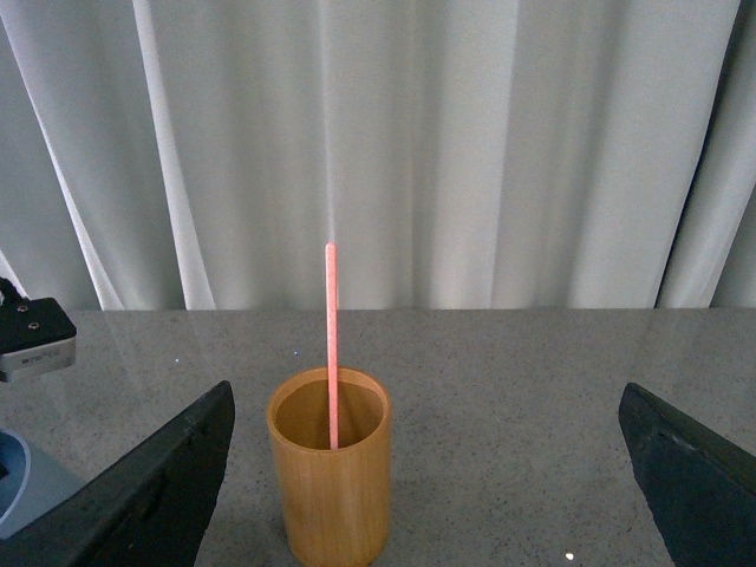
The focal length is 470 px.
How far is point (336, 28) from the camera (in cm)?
47.1
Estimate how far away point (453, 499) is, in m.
0.395
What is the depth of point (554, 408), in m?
0.487
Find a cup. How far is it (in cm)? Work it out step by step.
Position in the image: (334, 490)
Endpoints: (275, 467), (389, 467)
Apparent size = 389 - 275 = 114 px
Actual size ≈ 7.4 cm
Distance from the camera = focal length · actual size / apparent size = 470 · 7.4 / 114 = 30.5 cm
